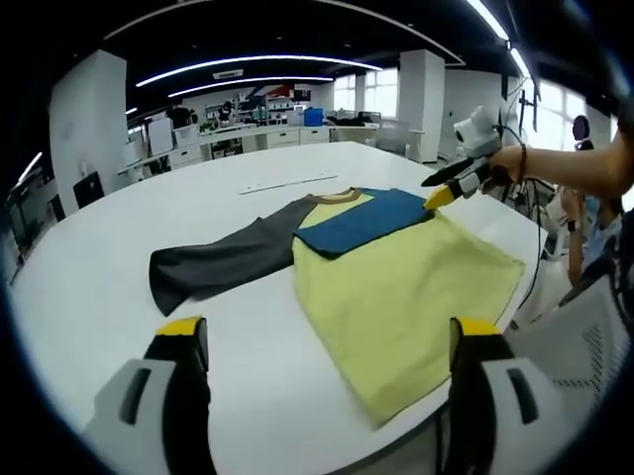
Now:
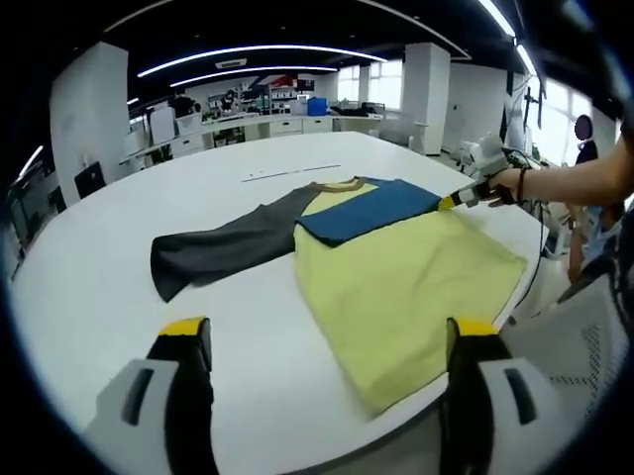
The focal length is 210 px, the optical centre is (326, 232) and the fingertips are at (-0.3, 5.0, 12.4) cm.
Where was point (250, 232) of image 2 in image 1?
[247, 245]
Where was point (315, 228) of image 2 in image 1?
[313, 240]
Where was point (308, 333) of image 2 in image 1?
[309, 346]
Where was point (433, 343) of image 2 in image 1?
[435, 351]
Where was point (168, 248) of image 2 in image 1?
[167, 262]
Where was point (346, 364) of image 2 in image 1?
[348, 374]
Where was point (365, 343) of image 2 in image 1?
[367, 354]
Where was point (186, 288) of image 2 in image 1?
[185, 301]
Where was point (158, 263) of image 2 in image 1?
[156, 277]
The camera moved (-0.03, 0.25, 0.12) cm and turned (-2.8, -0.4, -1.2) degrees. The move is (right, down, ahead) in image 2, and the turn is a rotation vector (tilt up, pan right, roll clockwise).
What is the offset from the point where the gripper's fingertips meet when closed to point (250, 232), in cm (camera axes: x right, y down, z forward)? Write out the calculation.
Match in image 1: (247, 245)
Lens distortion: small
Without the rotation = (247, 245) rotated by (2.8, 0.4, 1.2) degrees = (249, 233)
Disparity in x = 249 − 250 = -1 px, too small to triangulate
Estimated depth ≈ 31.6 cm
Right of the camera ≈ -12.1 cm
Down from the camera ≈ 0.0 cm
Offset = (right, down, depth) − fingertips = (-12.1, 0.0, 31.6) − (-0.3, 5.0, 12.4) = (-11.8, -5.0, 19.2) cm
If I closed now, would that point be between the fingertips? no
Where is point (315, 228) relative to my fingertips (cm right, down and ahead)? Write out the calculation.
Match in image 1: (313, 240)
Lens distortion: small
Without the rotation = (313, 240) rotated by (2.8, 0.4, 1.2) degrees = (314, 229)
Disparity in x = 314 − 315 = -1 px, too small to triangulate
Estimated depth ≈ 32.7 cm
Right of the camera = (x − centre x) × depth / focal length = (315 − 326) × 32.7 / 210 = -1.7 cm
Down from the camera = (y − centre y) × depth / focal length = (228 − 232) × 32.7 / 210 = -0.6 cm
Offset = (right, down, depth) − fingertips = (-1.7, -0.6, 32.7) − (-0.3, 5.0, 12.4) = (-1.4, -5.6, 20.3) cm
If I closed now, would that point be between the fingertips? no
